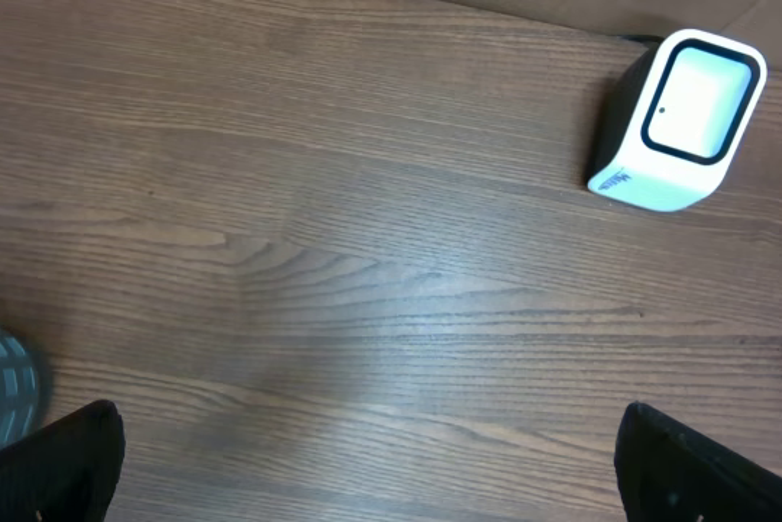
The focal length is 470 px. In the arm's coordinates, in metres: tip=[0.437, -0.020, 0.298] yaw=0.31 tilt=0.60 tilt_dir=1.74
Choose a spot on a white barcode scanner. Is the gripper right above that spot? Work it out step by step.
White barcode scanner: pixel (682, 102)
Spot straight below the gripper: (327, 352)
Gap right in the image ≈ 0.270 m
Gap up in the image ≈ 0.195 m
Image right, in the arm's axes = (cos(yaw), sin(yaw)) = (cos(0.31), sin(0.31)) = (0.952, 0.305)
Image up, in the arm's axes = (-sin(yaw), cos(yaw)) = (-0.305, 0.952)
Move = gap right · image right + gap up · image up = 0.270 · (0.952, 0.305) + 0.195 · (-0.305, 0.952) = (0.198, 0.268) m
Goal = tip + move = (0.437, -0.020) + (0.198, 0.268) = (0.635, 0.248) m
Distance to move = √(0.198² + 0.268²) = 0.333 m
Lined up (within 0.02 m)? 0.333 ≥ 0.02, so no
